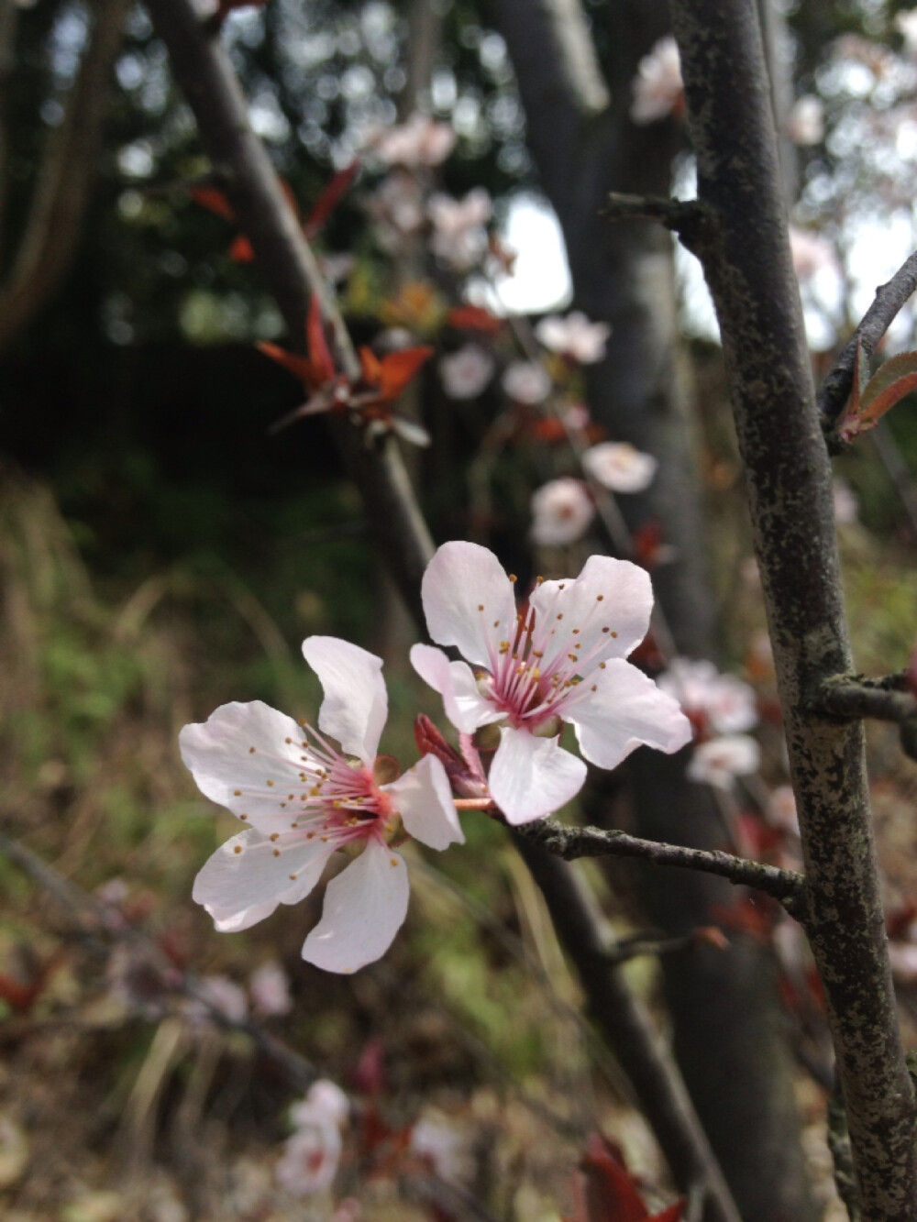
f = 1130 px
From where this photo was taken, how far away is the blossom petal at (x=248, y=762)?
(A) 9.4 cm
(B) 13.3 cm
(A)
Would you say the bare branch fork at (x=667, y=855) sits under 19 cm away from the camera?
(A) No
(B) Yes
(B)
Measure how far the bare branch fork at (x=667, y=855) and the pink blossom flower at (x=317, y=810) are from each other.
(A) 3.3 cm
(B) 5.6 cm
(A)
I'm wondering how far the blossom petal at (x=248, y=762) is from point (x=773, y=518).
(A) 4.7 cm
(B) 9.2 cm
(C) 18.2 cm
(A)
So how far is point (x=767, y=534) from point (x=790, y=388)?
1.1 cm
